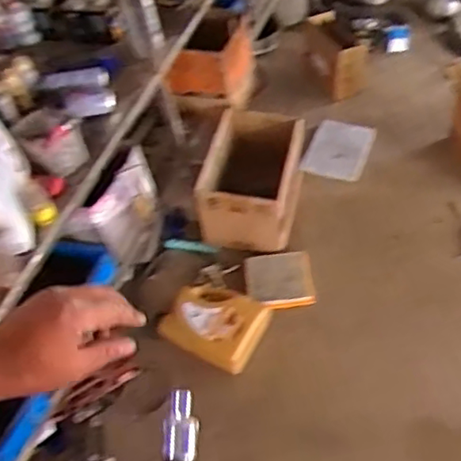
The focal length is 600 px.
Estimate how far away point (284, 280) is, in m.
1.920
